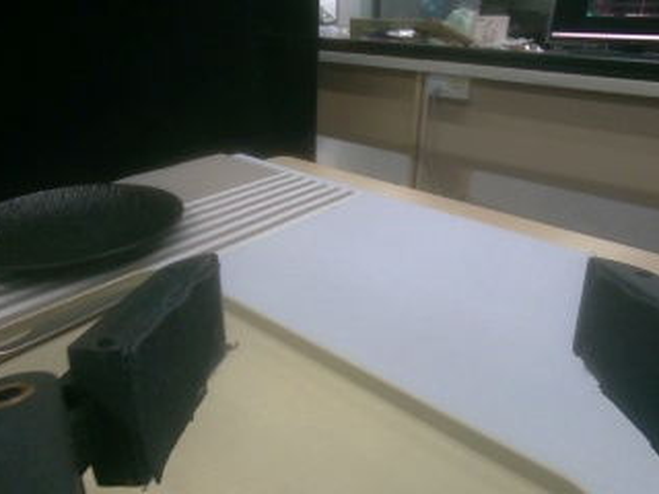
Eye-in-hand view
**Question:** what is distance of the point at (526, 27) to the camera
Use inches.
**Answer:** The distance from the camera to the point at (526, 27) is 65.8 inches.

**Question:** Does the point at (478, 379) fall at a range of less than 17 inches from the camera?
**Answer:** yes

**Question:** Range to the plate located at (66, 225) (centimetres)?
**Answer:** The plate located at (66, 225) has a depth from the camera of 48.6 centimetres.

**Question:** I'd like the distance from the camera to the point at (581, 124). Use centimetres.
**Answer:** In this image, the depth of the point at (581, 124) is roughly 103.4 centimetres.

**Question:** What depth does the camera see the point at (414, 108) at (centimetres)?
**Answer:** Seen from the camera, the point at (414, 108) lies at a depth of 130.0 centimetres.

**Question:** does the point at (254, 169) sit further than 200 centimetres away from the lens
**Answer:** no

